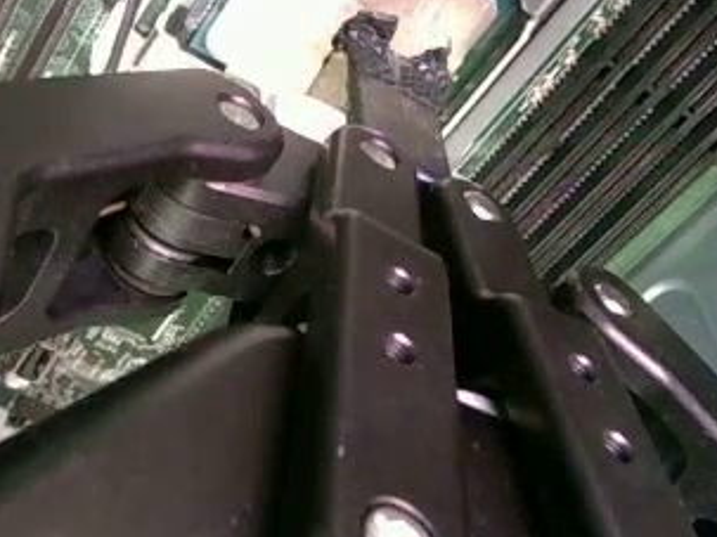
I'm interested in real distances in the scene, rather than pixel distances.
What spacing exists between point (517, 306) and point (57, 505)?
0.056 metres

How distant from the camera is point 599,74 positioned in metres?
0.182

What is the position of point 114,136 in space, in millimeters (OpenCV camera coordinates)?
(-25, -14, 95)

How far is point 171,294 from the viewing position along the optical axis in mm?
110

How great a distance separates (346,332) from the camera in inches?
3.25

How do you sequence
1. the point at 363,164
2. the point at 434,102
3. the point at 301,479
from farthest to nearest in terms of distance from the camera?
the point at 434,102, the point at 363,164, the point at 301,479

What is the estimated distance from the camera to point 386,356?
0.083 metres

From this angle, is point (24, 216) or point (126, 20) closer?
point (24, 216)

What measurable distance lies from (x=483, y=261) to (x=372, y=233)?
19mm

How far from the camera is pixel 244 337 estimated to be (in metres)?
0.087

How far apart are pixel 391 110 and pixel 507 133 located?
0.058 m

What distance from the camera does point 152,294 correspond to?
0.357 ft

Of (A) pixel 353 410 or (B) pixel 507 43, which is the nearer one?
(A) pixel 353 410

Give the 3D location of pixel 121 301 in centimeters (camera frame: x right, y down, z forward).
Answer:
(-2.7, 0.4, 10.6)

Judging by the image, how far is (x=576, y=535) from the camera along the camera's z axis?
3.14 inches

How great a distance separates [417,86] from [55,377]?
0.134m

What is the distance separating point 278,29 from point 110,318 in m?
0.082

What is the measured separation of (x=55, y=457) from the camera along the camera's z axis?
0.215 ft

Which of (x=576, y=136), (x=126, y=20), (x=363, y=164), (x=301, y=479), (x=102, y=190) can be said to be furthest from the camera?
(x=576, y=136)

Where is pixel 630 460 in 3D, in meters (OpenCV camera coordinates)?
(0.024, 0.017, 0.088)

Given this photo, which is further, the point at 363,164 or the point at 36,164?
the point at 363,164

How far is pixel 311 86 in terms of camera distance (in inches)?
6.28
